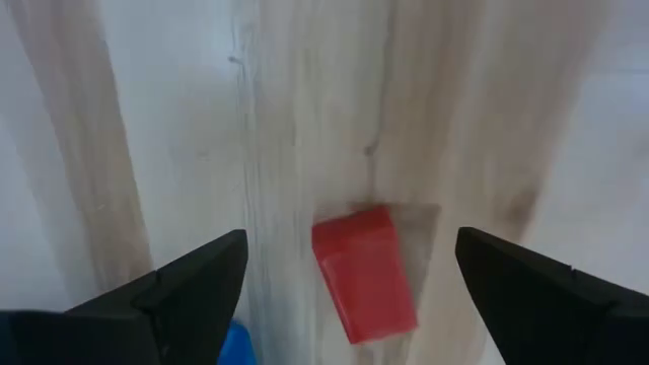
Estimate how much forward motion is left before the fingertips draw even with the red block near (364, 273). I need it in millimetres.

roughly 18 millimetres

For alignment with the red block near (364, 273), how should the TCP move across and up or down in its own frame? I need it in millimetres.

right 5 millimetres, down 25 millimetres

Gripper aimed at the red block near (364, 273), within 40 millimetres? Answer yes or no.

yes

